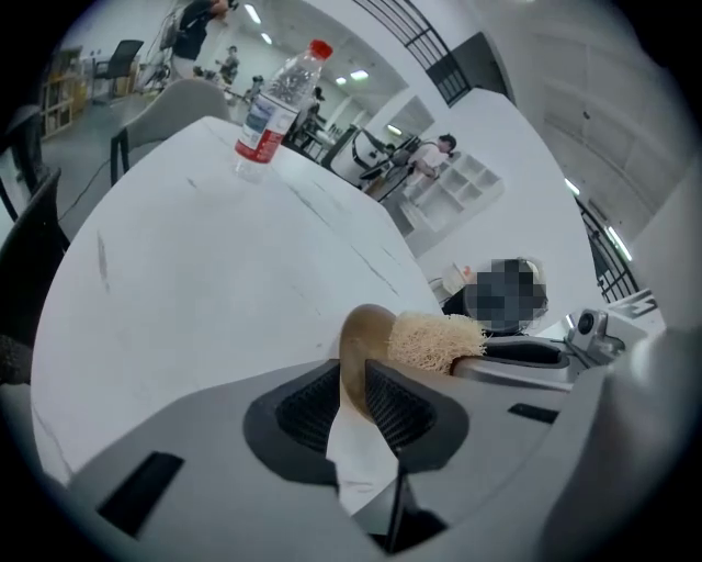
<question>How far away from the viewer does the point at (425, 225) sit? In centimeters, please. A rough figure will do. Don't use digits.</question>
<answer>One hundred ninety-seven centimetres</answer>
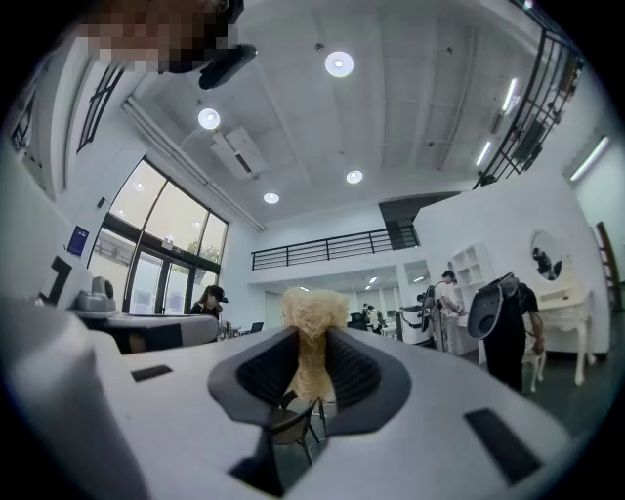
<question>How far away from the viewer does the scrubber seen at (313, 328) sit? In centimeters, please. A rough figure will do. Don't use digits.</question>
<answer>Ten centimetres</answer>
